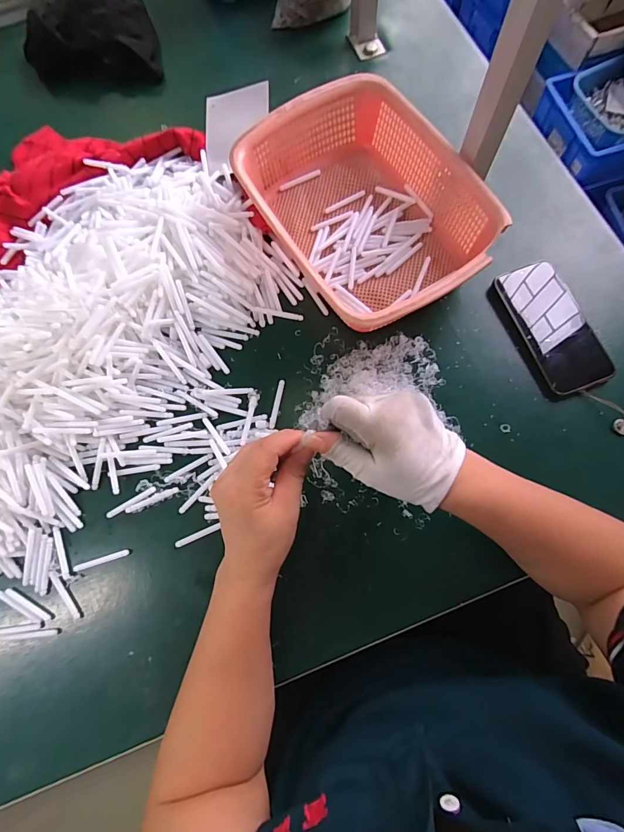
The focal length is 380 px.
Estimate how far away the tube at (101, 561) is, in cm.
40.8
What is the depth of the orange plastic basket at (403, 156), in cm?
45.1
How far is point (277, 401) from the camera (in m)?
0.437
